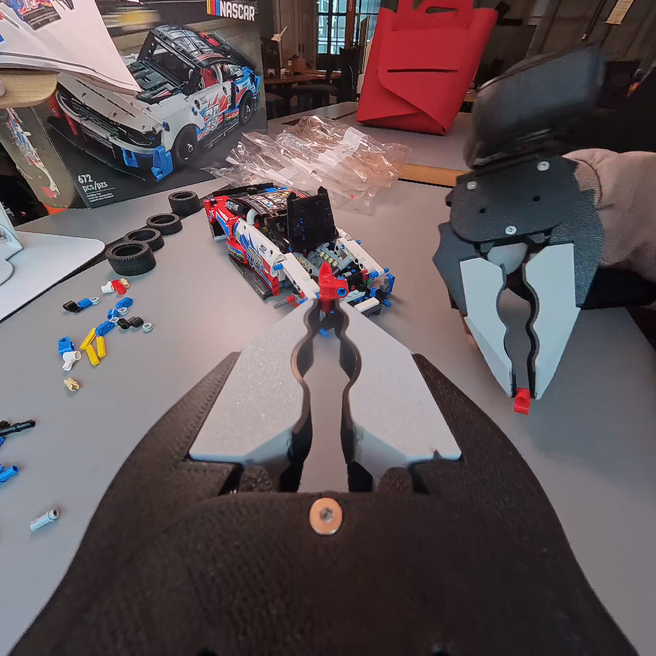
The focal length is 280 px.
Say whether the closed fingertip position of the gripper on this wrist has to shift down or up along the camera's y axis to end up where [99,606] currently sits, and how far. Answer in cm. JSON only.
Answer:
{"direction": "down", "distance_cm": 5.5}

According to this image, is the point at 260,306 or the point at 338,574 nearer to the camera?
the point at 338,574

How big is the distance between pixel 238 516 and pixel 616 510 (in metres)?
0.230

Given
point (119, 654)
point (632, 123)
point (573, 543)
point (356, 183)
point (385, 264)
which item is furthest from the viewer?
point (632, 123)

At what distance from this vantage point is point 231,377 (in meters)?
0.085

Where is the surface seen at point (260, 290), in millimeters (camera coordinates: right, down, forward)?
(-70, -39, 288)

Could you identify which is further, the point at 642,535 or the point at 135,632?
the point at 642,535

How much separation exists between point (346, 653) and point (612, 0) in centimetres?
713.5

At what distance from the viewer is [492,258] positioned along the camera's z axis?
0.204 meters

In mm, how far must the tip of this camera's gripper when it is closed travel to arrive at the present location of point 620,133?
1327

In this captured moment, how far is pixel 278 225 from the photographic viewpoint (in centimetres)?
29.0

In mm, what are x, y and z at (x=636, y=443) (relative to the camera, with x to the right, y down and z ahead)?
(216, 81, 193)

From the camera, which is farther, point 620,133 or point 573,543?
point 620,133

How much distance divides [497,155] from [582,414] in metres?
0.197

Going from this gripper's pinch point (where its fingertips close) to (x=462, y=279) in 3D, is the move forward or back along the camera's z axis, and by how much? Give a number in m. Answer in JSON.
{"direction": "forward", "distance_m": 0.045}

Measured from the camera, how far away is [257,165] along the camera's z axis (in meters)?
0.508

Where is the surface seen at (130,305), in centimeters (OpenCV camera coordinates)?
(-19.5, -2.2, 27.2)

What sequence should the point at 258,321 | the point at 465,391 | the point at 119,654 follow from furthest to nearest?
the point at 258,321 → the point at 465,391 → the point at 119,654

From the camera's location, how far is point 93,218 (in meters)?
0.405

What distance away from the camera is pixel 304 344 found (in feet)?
0.332

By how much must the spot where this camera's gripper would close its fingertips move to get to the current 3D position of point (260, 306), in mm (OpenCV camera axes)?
(-69, -7, 127)

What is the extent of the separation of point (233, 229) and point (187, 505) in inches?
12.51

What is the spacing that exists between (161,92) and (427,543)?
2.030ft

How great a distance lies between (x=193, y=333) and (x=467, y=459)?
0.241 meters

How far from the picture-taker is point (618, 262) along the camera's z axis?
0.964ft

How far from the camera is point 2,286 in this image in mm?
277

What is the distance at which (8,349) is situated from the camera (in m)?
0.226
